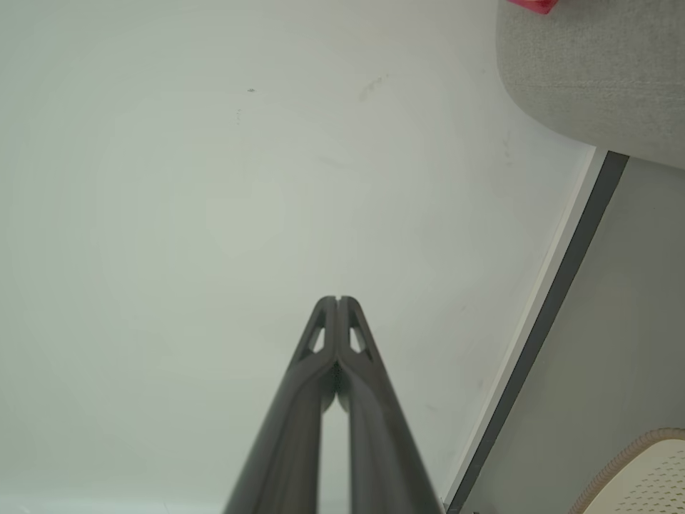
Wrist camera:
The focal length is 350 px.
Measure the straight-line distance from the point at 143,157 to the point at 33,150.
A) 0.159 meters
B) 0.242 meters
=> A)
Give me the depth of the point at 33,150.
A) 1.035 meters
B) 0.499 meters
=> B)
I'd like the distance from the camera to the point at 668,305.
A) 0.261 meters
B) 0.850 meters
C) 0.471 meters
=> C)
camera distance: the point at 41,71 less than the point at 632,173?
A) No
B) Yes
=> B)
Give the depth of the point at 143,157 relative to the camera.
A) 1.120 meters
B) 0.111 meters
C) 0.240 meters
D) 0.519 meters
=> D)
